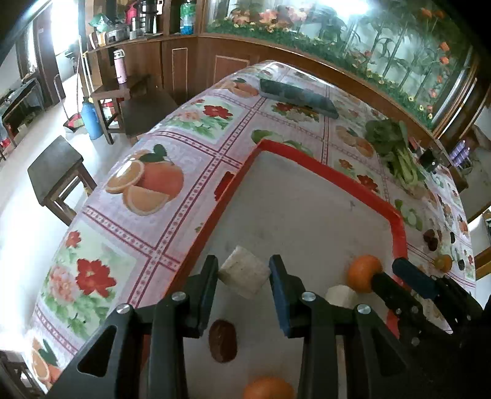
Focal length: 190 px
- How wide is the pale speckled fruit chunk where the fingers would close on it?
[A] 28 mm
[B] 43 mm
[C] 18 mm
- A
- From where the camera stands, is the dark fruit or the red-rimmed tray closer?
[A] the red-rimmed tray
[B] the dark fruit
- B
- Tell me the distance from the camera to the pale speckled fruit chunk.
[A] 168 mm
[B] 262 mm
[C] 108 mm
- C
